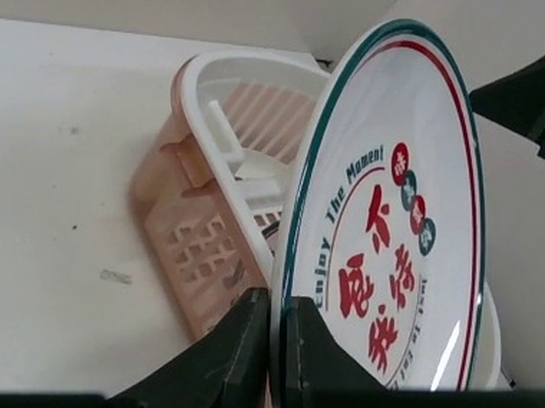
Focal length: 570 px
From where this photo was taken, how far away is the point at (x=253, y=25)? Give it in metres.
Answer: around 0.853 m
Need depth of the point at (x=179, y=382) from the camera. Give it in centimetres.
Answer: around 8.4 cm
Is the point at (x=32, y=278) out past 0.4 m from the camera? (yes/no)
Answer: yes
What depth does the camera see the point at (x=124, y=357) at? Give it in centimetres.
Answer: around 49.2 cm
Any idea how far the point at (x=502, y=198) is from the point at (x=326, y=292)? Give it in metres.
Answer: around 0.796 m
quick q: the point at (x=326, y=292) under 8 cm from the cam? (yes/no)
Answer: no
